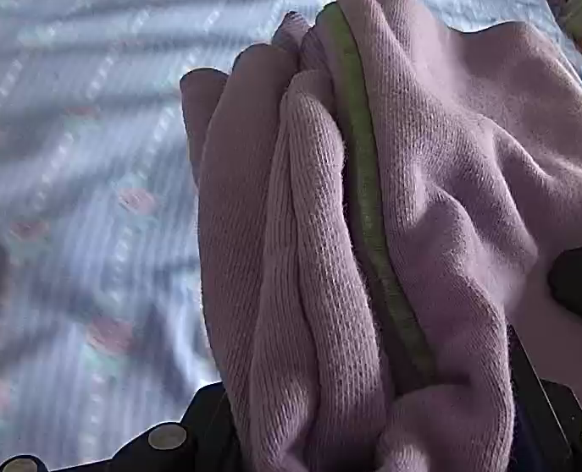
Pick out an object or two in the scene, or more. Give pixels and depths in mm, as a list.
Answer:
- folded lilac garment (390, 243): 98 mm
- bed (9, 183): 243 mm

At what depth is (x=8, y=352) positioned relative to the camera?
203 mm

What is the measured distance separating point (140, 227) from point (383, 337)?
210 millimetres

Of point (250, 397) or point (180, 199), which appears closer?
point (250, 397)

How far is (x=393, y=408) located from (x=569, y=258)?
3.04 inches

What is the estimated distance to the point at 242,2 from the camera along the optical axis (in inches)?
17.26

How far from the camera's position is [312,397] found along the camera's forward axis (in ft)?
0.276

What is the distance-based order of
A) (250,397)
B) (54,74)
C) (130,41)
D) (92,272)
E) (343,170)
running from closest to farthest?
(250,397), (343,170), (92,272), (54,74), (130,41)

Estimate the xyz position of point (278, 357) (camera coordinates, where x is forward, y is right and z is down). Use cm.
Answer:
(8.7, -0.3, 2.1)

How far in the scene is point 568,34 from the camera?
216.9 cm

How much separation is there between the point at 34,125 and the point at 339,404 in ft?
0.840

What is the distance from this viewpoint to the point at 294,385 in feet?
0.276

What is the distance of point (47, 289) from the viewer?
0.226 m

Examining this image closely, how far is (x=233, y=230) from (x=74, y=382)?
0.498 feet

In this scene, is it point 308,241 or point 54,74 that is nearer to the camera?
point 308,241

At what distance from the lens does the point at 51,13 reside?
0.315m

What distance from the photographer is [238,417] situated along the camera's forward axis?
0.292 ft

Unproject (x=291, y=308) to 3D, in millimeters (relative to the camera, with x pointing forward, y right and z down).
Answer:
(91, 0, 13)
